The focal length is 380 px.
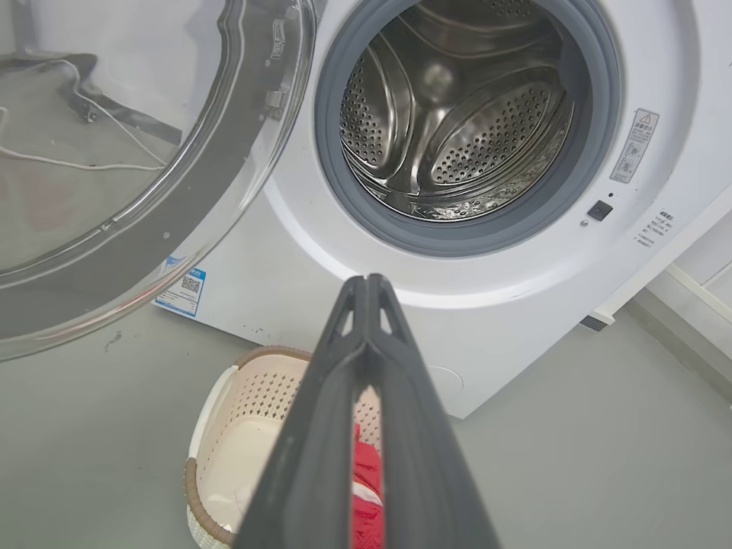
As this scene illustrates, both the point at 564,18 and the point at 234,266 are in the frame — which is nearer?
the point at 564,18

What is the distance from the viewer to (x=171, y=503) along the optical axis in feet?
1.552

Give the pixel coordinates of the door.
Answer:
[41,191]

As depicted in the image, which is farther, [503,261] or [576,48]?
[503,261]

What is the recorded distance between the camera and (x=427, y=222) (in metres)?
0.532

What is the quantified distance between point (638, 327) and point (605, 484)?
97.9 centimetres

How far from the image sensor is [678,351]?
4.998ft

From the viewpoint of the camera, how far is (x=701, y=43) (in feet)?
1.110

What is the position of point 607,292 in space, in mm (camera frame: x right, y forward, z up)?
(339, 517, -25)

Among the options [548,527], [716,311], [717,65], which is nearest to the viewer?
[717,65]

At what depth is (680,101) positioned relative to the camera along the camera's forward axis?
0.378m

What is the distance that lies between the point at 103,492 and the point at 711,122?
816 mm

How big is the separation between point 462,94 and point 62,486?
0.889 m

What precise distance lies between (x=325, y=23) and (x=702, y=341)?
1871 millimetres

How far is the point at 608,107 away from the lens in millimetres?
398

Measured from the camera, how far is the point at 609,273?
0.501 m

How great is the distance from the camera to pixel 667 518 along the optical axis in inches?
31.95

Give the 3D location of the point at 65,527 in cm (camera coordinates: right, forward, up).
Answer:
(-33.8, 41.6, -28.4)
